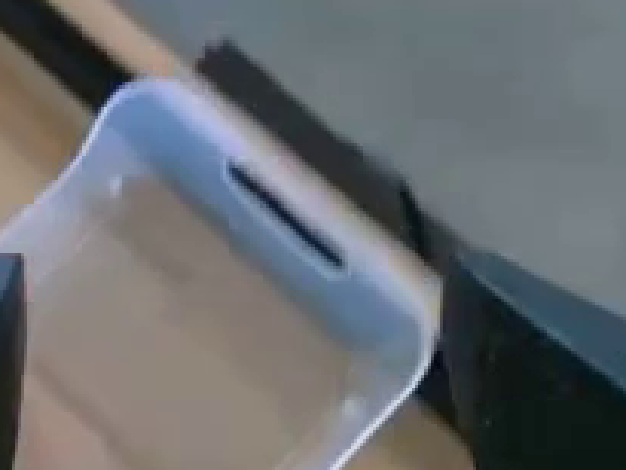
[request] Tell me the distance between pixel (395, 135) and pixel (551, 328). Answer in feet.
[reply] 4.6ft.
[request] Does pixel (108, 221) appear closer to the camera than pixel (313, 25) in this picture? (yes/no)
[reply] Yes.
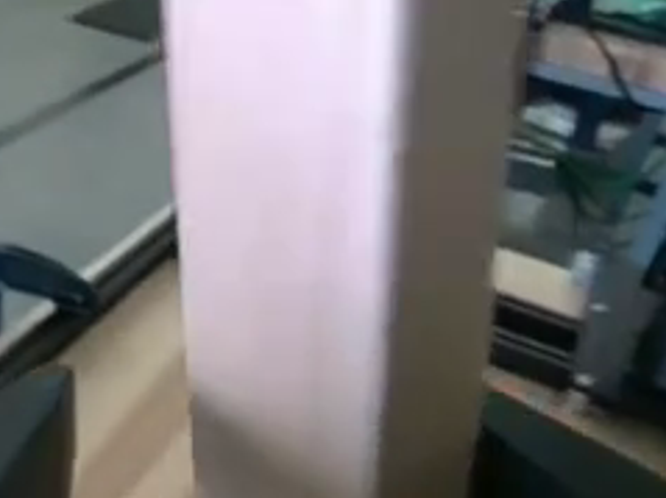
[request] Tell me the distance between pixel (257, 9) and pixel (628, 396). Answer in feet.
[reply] 2.1ft.
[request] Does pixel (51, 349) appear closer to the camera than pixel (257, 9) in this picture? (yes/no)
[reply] No.
